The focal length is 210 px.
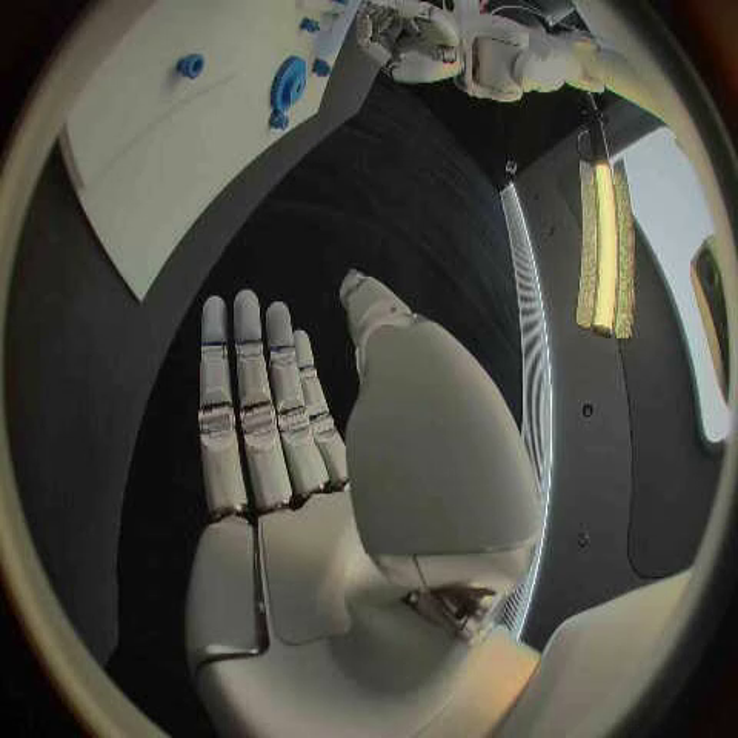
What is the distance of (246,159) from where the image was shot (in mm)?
182

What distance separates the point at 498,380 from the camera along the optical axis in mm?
960

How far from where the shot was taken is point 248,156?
7.08 inches
